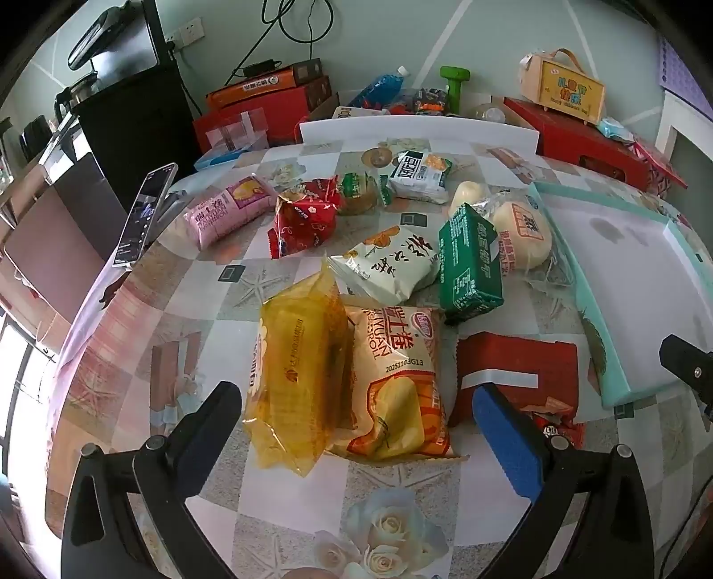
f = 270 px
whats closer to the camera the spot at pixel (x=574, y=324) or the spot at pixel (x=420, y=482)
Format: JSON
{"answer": "spot at pixel (x=420, y=482)"}

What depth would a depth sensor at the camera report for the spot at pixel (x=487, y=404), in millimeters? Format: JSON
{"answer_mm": 91}

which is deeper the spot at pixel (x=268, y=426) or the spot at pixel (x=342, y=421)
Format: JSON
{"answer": "spot at pixel (x=342, y=421)"}

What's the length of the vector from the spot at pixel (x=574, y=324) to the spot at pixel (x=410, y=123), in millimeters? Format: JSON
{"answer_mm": 365}

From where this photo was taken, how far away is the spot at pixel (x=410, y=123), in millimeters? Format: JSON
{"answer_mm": 352}

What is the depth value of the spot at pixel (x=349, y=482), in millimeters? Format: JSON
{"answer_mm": 125}

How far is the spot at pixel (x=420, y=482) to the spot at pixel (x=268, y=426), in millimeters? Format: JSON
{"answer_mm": 84}

